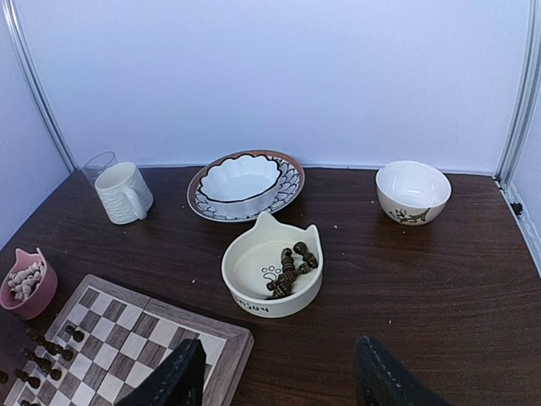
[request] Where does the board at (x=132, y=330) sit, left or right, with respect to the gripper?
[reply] Left.
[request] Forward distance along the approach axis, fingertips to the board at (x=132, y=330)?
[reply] Around 14.7 centimeters forward.
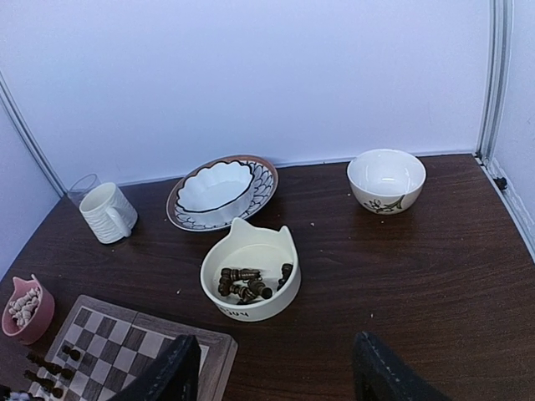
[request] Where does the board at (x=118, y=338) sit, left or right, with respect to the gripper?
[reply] Left.
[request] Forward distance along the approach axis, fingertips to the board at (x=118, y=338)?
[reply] Around 14.2 centimeters forward.
